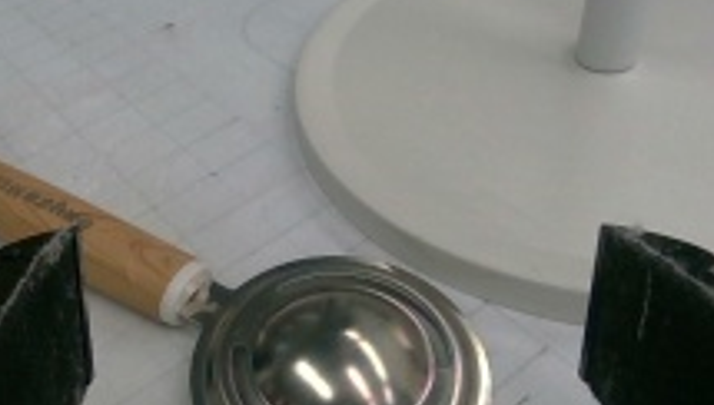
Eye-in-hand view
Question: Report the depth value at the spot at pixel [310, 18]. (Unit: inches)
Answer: approximately 12.3 inches

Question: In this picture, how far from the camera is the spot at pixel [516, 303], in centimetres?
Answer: approximately 19.3 centimetres

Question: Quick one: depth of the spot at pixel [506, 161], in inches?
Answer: approximately 8.7 inches

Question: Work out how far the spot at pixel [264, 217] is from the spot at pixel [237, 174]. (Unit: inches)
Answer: approximately 0.9 inches

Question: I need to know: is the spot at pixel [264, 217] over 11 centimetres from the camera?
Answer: yes

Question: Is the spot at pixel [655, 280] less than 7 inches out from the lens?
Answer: yes

